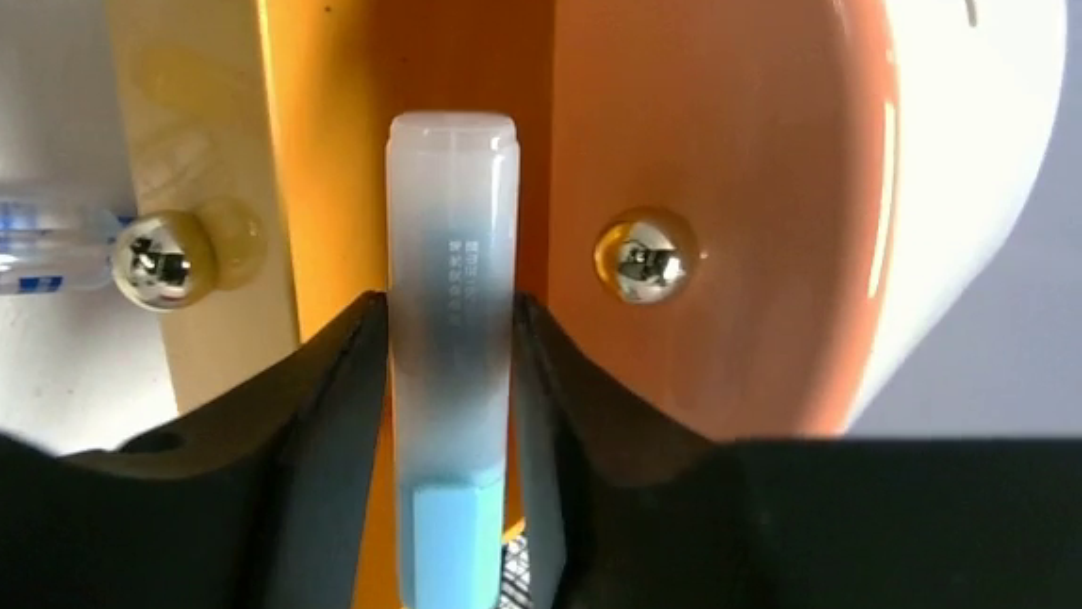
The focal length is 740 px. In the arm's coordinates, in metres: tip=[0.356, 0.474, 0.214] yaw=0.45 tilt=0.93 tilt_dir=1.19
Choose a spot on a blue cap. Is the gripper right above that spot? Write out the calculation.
Blue cap: at (451, 525)
Going straight down, the gripper lands at: (448, 308)
Error right in the picture ≈ -0.008 m
Error up in the picture ≈ -0.044 m
Picture right, in the arm's axes = (cos(yaw), sin(yaw)) = (cos(0.45), sin(0.45)) = (0.900, 0.435)
Picture up, in the arm's axes = (-sin(yaw), cos(yaw)) = (-0.435, 0.900)
Move = error right × picture right + error up × picture up = -0.008 × (0.900, 0.435) + (-0.044) × (-0.435, 0.900) = (0.012, -0.043) m
Goal = tip + move = (0.356, 0.474) + (0.012, -0.043) = (0.368, 0.431) m
Distance to move = √(0.012² + (-0.043)²) = 0.045 m
Lined up (within 0.02 m)? 0.045 ≥ 0.02, so no
